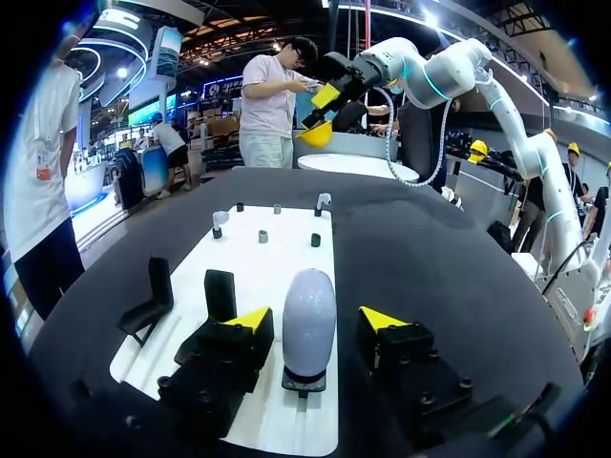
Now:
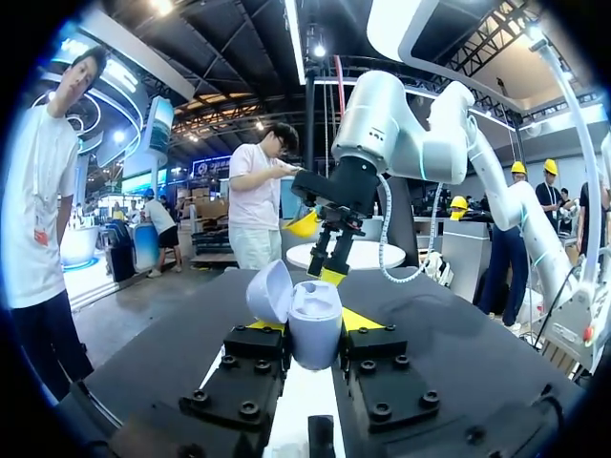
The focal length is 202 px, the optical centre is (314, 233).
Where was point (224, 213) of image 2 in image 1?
[236, 128]
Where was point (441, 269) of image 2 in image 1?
[453, 202]
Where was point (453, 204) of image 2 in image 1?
[473, 147]
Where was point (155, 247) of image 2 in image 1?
[164, 168]
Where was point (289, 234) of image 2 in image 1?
[302, 142]
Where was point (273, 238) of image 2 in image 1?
[285, 145]
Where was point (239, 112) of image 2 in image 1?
[254, 34]
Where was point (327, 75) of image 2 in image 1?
[353, 2]
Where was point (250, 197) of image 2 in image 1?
[263, 104]
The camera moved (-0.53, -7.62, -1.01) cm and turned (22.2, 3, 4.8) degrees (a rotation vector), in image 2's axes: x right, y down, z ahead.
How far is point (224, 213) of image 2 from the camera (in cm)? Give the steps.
Match in image 1: (236, 128)
Lens distortion: too large to triangulate
Estimated depth ≈ 295.2 cm
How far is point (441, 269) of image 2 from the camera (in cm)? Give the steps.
Match in image 1: (453, 202)
Lens distortion: too large to triangulate
Estimated depth ≈ 119.2 cm
